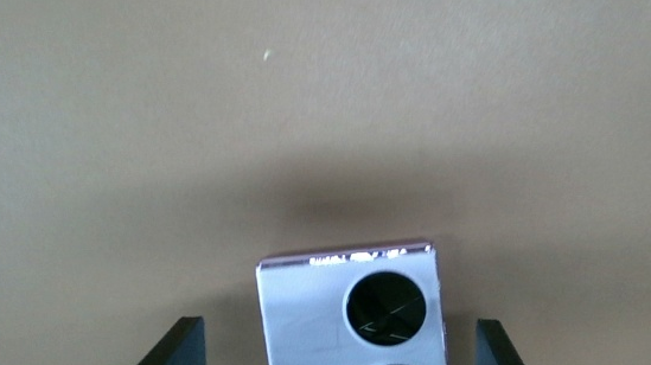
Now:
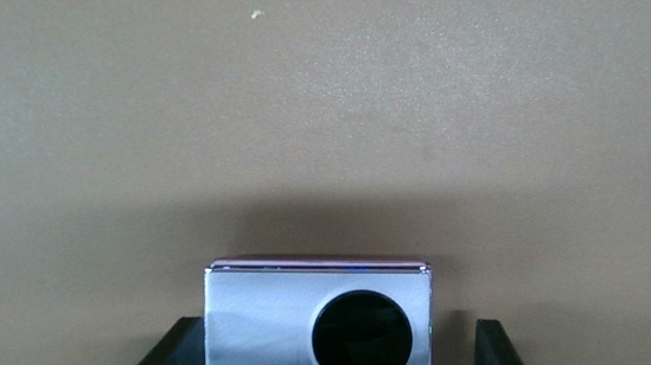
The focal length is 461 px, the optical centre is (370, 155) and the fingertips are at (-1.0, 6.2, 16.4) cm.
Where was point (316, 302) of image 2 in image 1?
[346, 284]
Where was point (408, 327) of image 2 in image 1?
[421, 296]
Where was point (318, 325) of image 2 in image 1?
[350, 301]
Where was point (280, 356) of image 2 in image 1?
[323, 327]
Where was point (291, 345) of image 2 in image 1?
[331, 319]
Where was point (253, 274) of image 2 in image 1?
[294, 267]
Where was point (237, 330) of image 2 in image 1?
[288, 311]
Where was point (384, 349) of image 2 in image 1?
[405, 314]
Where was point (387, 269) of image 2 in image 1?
[399, 252]
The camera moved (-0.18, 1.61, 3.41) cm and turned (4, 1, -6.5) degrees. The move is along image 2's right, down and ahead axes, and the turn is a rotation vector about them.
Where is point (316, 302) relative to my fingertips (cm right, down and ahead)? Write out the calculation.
In image 1: (346, 284)
Lens distortion: small
Corrected for the turn = (346, 284) rotated by (-4, -1, 6.5) degrees = (321, 315)
Disparity in y = 315 − 302 = 13 px
Pixels from centre = 315 − 155 = 160 px
Depth = (focal length × move down − pixels from centre × move ahead) ÷ disparity = (461 × 1.61 − 160 × 3.41) ÷ 13 = (742.21 − 545.6) ÷ 13 = 196.61 ÷ 13 = 15.1 cm
Right of the camera = (x − centre x) × depth ÷ focal length = (316 − 370) × 15.1 ÷ 461 = -1.8 cm
Down from the camera = (y − centre y) × depth ÷ focal length = (302 − 155) × 15.1 ÷ 461 = 4.8 cm
From the fingertips = (right, down, depth) − fingertips = (-1.8, 4.8, 15.1) − (-1.0, 6.2, 16.4) = (-0.8, -1.4, -1.3) cm
Would closing now pinch that exact spot? maybe
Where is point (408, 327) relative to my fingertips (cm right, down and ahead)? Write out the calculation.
In image 1: (421, 296)
Lens distortion: small
Corrected for the turn = (421, 296) rotated by (-4, -1, 6.5) degrees = (396, 336)
Disparity in x = 396 − 408 = -12 px
Pixels from centre = 396 − 370 = 26 px
Depth = (focal length × move right − pixels from centre × move ahead) ÷ disparity = (461 × (-0.18) − 26 × 3.41) ÷ (-12) = (-82.98 − 88.66) ÷ (-12) = -171.64 ÷ (-12) = 14.3 cm
Right of the camera = (x − centre x) × depth ÷ focal length = (408 − 370) × 14.3 ÷ 461 = 1.2 cm
Down from the camera = (y − centre y) × depth ÷ focal length = (327 − 155) × 14.3 ÷ 461 = 5.3 cm
From the fingertips = (right, down, depth) − fingertips = (1.2, 5.3, 14.3) − (-1.0, 6.2, 16.4) = (2.2, -0.9, -2.1) cm
Would closing now pinch that exact spot? maybe
